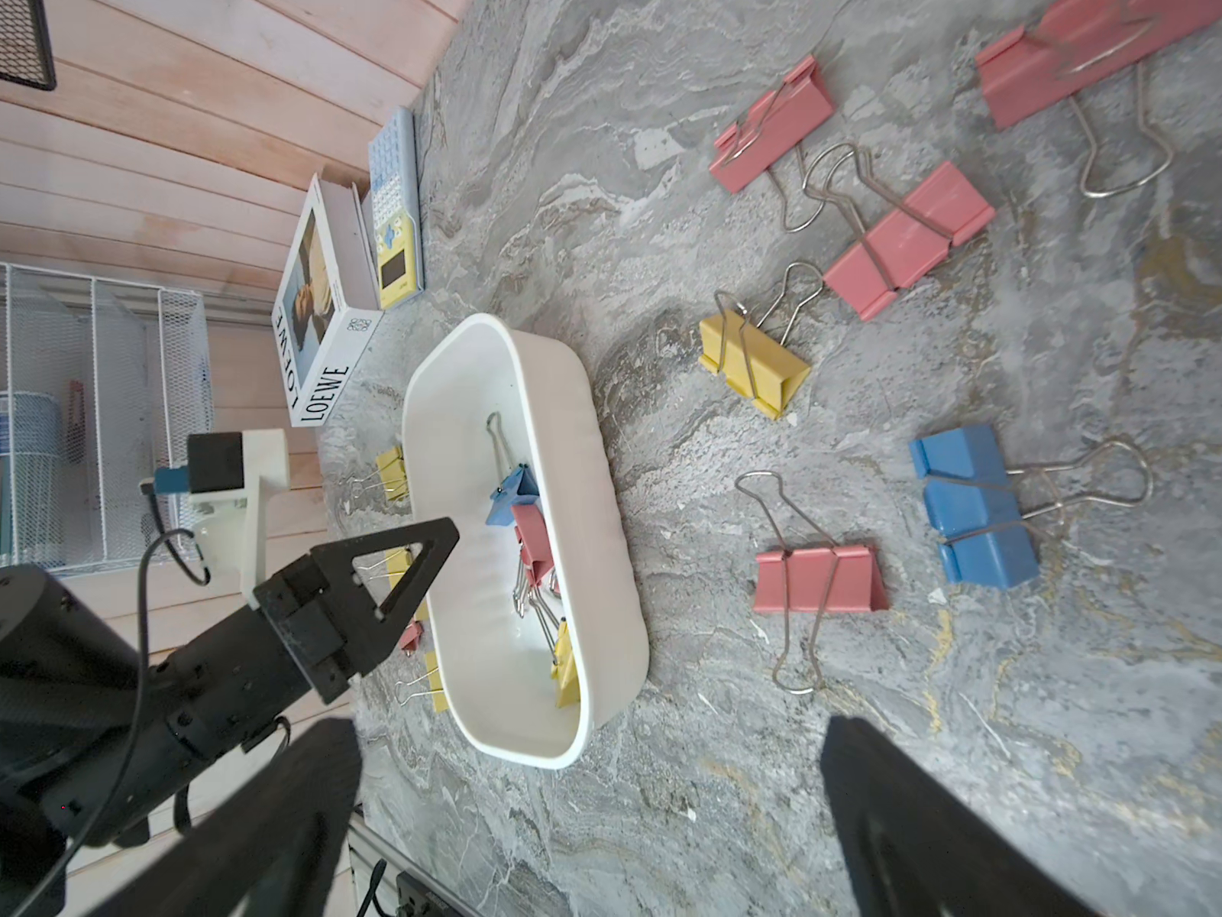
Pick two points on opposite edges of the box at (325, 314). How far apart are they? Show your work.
True size ≈ 29.5 cm
Edge pixels: (294, 425), (359, 199)
Size in pixels = √((359 - 294)² + (425 - 199)²) = 235 px
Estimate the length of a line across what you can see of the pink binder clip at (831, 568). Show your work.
True size ≈ 5.2 cm
Edge pixels: (756, 588), (875, 557)
Size in pixels = √((875 - 756)² + (588 - 557)²) = 123 px
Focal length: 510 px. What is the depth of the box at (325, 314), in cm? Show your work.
Distance from the camera = focal length · true size / size in pixels = 510 · 29.5 / 235 = 64.0 cm
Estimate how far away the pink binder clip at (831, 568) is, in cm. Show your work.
Distance from the camera = focal length · true size / size in pixels = 510 · 5.2 / 123 = 21.6 cm
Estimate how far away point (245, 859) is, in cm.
6.6
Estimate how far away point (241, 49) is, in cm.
45.4
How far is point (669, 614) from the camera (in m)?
0.295
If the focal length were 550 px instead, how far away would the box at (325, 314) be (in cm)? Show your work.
Distance from the camera = focal length · true size / size in pixels = 550 · 29.5 / 235 = 69.0 cm
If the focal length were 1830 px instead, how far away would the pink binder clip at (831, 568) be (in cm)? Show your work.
Distance from the camera = focal length · true size / size in pixels = 1830 · 5.2 / 123 = 77.4 cm
